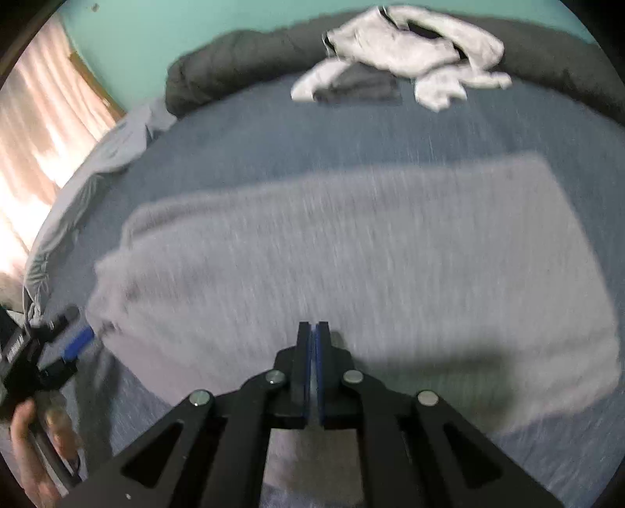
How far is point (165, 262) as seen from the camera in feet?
0.551

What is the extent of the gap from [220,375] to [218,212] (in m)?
0.139

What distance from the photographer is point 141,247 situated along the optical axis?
17.3 centimetres

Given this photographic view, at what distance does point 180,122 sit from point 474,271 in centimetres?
99.7

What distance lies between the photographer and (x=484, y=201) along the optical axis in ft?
0.452

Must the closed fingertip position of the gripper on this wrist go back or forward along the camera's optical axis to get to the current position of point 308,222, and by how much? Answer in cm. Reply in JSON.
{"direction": "forward", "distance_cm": 4.8}

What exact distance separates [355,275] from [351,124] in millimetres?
258

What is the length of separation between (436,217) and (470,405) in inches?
4.84

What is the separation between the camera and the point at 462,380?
100mm

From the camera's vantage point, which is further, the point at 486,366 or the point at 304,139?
the point at 304,139

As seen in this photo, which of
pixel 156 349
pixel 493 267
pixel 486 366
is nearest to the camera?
pixel 486 366

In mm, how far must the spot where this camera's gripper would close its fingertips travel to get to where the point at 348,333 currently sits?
20

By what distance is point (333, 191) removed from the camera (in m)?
0.184

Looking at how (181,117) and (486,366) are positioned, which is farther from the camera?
(181,117)

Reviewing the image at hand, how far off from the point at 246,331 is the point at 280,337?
0.077 feet

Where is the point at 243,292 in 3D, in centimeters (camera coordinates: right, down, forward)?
(-4.6, 1.7, 15.7)

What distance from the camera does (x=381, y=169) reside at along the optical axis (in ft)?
0.740

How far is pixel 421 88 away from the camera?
31.8cm

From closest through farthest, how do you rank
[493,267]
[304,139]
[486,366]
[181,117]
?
[486,366], [493,267], [304,139], [181,117]

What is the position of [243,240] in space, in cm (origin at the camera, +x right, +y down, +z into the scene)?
(-5.2, -2.1, 17.8)

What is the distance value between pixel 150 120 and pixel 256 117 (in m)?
0.648

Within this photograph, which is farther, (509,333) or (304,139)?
(304,139)

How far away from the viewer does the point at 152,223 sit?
0.731 feet

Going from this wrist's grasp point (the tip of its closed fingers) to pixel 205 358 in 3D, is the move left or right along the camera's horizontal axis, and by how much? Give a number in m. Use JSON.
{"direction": "left", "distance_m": 0.073}

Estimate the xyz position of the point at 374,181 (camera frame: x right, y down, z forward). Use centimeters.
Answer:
(4.9, -6.9, 17.8)

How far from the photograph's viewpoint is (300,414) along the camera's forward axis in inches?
2.51

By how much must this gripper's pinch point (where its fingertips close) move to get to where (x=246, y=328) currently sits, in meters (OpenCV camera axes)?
(-0.042, 0.002, 0.016)
